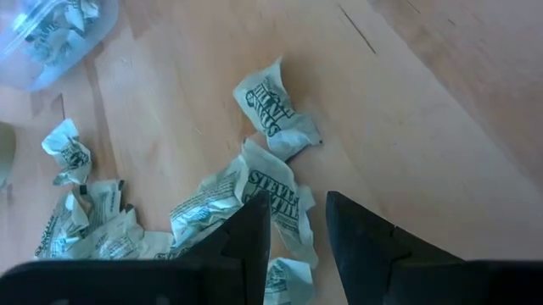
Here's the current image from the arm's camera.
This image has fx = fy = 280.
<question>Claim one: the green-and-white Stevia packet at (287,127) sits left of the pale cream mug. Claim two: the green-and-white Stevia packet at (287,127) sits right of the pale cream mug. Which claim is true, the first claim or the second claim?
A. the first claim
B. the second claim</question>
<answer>B.</answer>
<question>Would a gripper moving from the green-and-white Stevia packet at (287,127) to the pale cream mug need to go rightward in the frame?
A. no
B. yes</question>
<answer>A.</answer>
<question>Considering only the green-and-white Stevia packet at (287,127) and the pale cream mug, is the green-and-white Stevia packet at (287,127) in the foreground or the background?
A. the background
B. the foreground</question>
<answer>B.</answer>
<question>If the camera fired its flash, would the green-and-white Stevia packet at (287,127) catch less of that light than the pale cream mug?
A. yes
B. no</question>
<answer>B.</answer>
